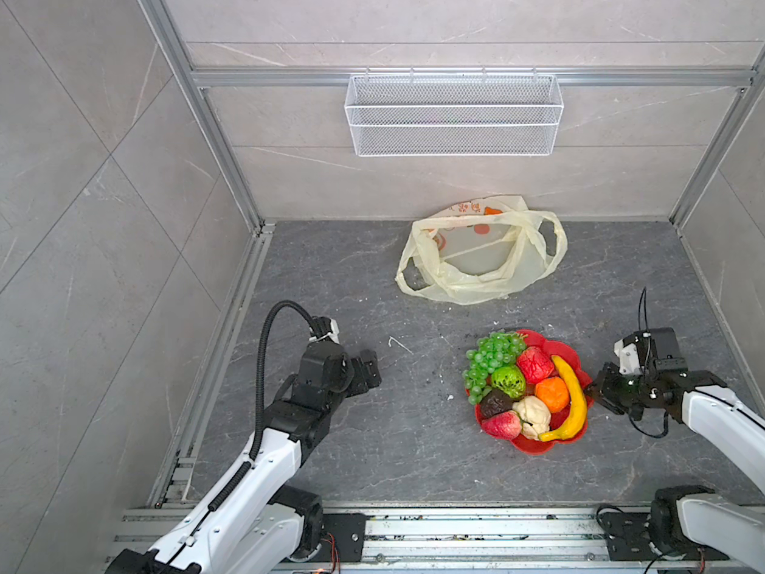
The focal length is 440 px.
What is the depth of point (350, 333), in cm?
100.7
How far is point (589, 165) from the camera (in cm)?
112.5
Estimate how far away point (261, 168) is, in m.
1.136
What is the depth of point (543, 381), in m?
0.884
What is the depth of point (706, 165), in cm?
110.4
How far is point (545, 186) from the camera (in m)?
1.180
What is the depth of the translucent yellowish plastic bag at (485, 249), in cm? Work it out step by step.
Endpoints: (406, 249), (564, 249)
True size ≈ 37.7 cm
Apparent size = 564 − 406 = 158 px
Depth = focal length × true size / apparent size = 440 × 37.7 / 158 = 105.0 cm
